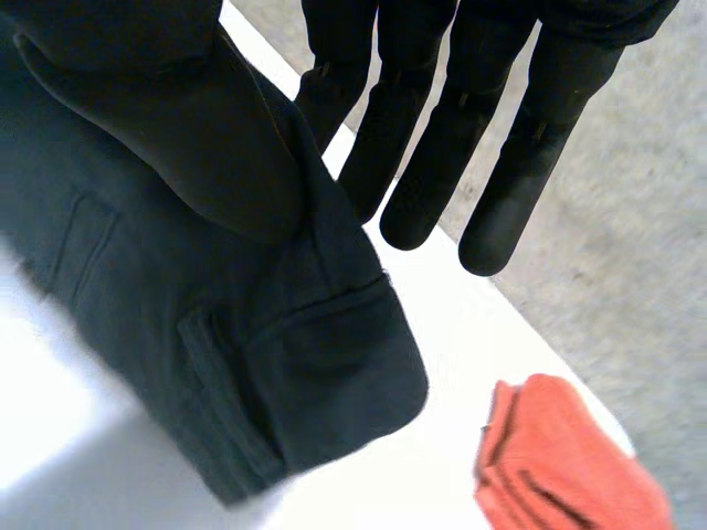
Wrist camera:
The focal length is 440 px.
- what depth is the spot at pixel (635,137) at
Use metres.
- Approximately 0.559 m.
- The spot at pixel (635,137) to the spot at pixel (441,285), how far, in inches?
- Approximately 12.5 in.
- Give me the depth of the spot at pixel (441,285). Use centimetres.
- Approximately 57.2 cm.
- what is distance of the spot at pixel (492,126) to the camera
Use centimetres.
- Approximately 63.9 cm.
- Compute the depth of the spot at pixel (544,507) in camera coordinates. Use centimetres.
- Approximately 32.4 cm.
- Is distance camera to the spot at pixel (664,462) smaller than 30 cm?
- No.
